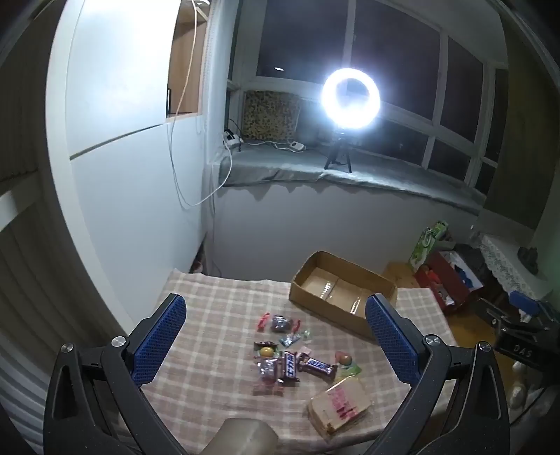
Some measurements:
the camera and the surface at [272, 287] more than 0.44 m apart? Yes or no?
Yes
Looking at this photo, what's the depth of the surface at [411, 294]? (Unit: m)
0.564
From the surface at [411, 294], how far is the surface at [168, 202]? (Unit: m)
0.765
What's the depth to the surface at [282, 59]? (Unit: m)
1.130
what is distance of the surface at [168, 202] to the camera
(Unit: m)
0.520
